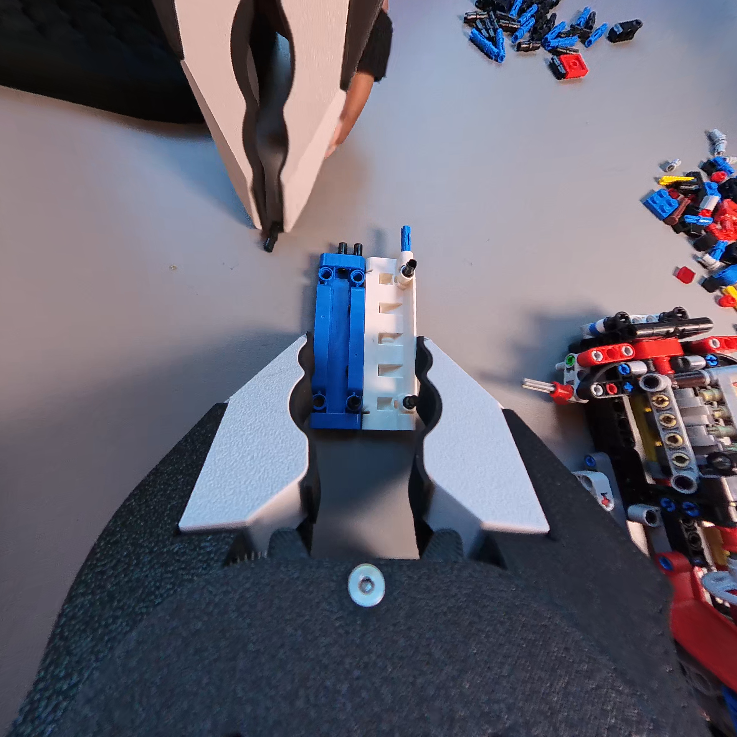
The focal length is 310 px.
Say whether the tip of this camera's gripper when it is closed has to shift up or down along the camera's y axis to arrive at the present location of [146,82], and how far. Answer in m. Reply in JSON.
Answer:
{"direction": "up", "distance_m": 0.133}

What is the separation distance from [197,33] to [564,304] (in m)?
0.21

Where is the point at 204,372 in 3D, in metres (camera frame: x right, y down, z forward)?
(-0.078, 0.002, 0.146)

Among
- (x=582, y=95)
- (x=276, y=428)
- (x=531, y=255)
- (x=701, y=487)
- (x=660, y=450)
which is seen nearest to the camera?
(x=276, y=428)

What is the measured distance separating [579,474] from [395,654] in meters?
0.14

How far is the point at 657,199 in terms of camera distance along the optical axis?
0.646ft

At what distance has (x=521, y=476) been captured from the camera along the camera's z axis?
72mm

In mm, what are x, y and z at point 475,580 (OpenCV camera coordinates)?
(17, 34, 50)

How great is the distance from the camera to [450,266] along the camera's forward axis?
6.87 inches

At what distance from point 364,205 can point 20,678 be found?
250 millimetres

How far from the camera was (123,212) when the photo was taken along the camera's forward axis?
0.522ft

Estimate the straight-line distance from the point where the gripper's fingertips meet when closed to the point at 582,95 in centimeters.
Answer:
24.1

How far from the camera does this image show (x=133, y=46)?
0.16 meters

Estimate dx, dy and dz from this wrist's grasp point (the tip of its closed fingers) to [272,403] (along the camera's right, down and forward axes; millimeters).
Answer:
(-29, 25, -60)

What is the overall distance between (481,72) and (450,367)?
9.03 inches

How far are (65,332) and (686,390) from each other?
27.9cm

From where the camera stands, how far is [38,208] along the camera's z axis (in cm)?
15.4

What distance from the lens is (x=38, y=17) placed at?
0.15 meters

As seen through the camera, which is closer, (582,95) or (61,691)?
(61,691)

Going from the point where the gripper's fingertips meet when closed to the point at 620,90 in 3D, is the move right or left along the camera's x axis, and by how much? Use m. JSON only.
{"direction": "right", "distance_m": 0.181}

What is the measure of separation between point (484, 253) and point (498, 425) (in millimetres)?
128

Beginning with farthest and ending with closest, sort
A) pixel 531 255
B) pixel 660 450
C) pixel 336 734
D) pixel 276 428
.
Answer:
pixel 531 255, pixel 660 450, pixel 276 428, pixel 336 734

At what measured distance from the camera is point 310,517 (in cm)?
13.3

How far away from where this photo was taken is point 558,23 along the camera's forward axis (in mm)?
225

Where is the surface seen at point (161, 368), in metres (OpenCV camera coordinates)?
(-0.096, 0.000, 0.144)

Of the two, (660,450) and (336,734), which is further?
(660,450)

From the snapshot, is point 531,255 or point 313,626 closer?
point 313,626
